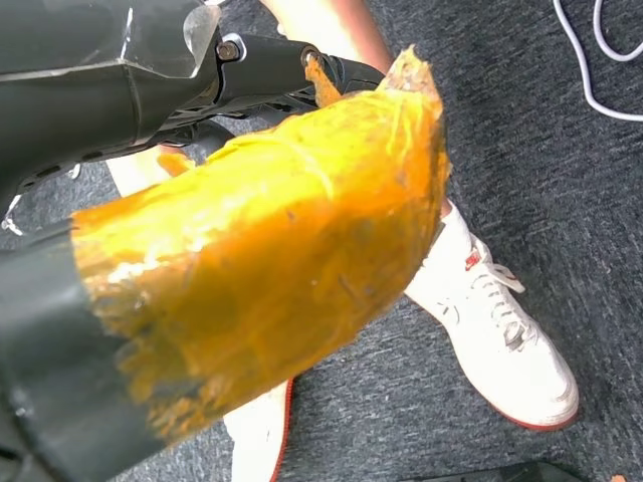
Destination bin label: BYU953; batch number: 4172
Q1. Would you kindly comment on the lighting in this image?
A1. The scene is brightly lit, with strong glare on some of the shiny surfaces.

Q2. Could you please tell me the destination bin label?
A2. It's BYU953.

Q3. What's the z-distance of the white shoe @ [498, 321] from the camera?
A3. Maybe 444 mm.

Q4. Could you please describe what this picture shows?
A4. A dark robotic gripper with shiny orange tape wrapped around one part is seen from close up, above a dark grey carpet where someone in white shoes is standing or sitting.

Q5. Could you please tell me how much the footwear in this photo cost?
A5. Sorry, I can't tell from the photo.

